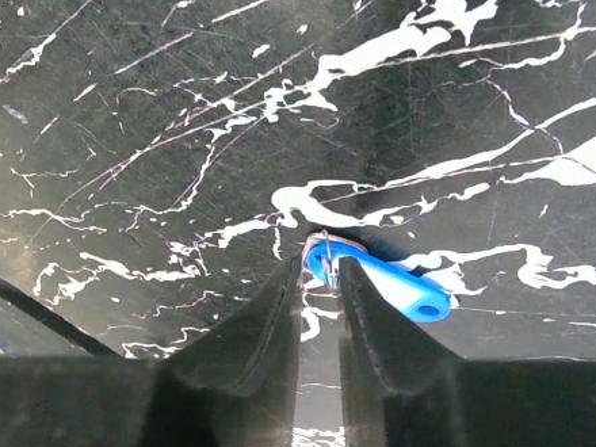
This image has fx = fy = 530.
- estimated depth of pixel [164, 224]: 183 mm
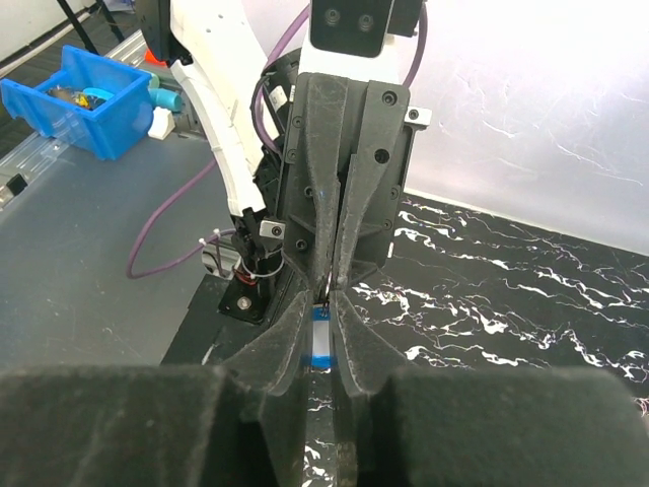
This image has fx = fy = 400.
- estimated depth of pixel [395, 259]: 669 mm
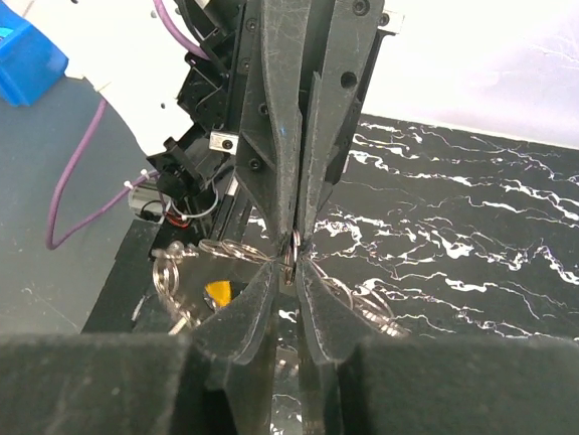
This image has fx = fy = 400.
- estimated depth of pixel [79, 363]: 32 mm
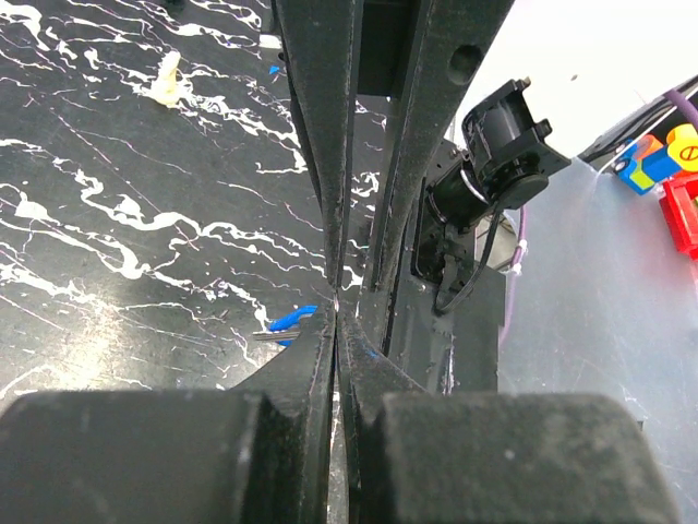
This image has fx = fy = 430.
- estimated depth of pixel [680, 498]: 448 mm
